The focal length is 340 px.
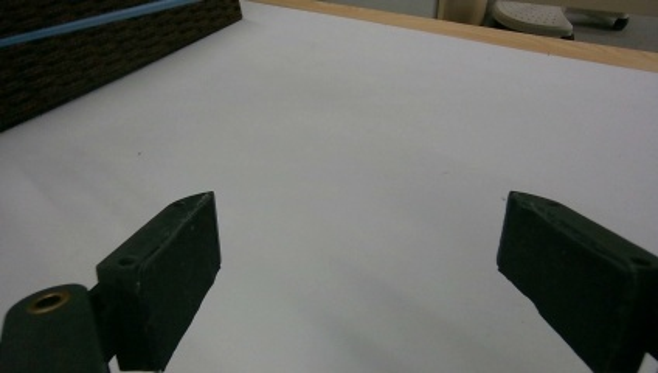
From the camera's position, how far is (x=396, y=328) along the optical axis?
0.172 meters

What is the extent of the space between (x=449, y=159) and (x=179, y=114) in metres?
0.266

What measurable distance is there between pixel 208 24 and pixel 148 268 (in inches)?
19.80

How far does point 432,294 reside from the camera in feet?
0.599

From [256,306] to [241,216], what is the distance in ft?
0.231

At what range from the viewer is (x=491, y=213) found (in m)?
0.216

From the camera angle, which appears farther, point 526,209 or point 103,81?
point 103,81

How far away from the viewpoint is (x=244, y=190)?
25.5 cm

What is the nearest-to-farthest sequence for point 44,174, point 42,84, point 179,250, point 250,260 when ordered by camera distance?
point 179,250
point 250,260
point 44,174
point 42,84

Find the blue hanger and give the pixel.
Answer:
(93, 22)

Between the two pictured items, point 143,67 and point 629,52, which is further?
point 143,67

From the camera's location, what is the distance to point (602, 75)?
12.35 inches

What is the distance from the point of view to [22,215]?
0.262 m

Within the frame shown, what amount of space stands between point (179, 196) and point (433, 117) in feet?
0.724

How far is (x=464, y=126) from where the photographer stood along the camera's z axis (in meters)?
0.281

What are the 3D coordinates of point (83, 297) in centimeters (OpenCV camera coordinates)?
(-4.3, 2.0, 5.9)

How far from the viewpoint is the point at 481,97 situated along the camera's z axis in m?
0.308

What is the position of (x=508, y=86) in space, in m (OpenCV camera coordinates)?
(0.170, -0.094, 0.317)
